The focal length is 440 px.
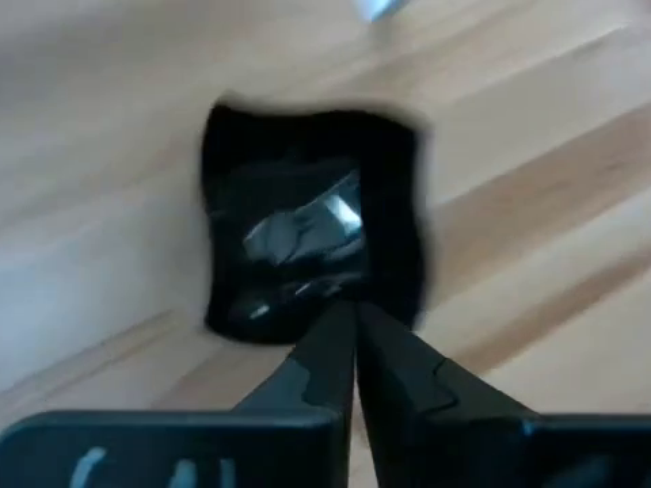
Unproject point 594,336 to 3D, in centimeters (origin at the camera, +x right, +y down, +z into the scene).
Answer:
(15.0, 5.2, 24.3)

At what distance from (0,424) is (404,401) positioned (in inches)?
6.75

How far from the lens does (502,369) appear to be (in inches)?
8.91

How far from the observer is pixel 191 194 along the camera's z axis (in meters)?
0.182

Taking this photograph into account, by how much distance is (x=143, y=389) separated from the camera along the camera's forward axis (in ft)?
0.580

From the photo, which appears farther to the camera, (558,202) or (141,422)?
(558,202)

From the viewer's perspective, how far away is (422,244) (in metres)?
0.209

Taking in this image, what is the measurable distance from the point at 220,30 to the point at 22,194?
103mm

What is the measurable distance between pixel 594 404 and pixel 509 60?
193 millimetres

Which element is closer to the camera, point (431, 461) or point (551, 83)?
point (431, 461)

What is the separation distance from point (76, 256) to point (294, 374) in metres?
0.140

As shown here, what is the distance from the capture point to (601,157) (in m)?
0.244

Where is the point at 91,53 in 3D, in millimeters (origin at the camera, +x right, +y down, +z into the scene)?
(-92, -75, 171)

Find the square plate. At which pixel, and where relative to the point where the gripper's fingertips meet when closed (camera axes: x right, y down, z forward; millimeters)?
[311,236], offset (-15, -23, 74)

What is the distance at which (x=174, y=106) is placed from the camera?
18.0cm

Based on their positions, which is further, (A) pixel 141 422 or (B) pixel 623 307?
(B) pixel 623 307

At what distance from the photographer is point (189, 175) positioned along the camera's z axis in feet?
0.596

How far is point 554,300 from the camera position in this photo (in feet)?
0.772
